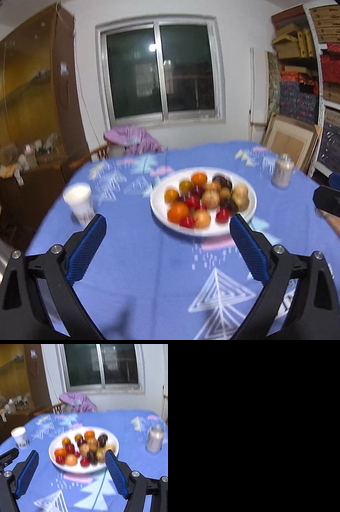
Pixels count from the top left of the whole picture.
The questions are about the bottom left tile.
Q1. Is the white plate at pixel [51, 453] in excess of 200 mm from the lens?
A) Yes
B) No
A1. A)

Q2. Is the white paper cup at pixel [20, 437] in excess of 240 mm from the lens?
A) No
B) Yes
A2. B)

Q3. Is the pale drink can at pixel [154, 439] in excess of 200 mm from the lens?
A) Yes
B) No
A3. A)

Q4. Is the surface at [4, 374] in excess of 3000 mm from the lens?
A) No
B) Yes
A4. A)

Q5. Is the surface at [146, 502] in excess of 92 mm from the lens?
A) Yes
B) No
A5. A)

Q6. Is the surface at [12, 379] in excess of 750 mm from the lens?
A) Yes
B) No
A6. A)

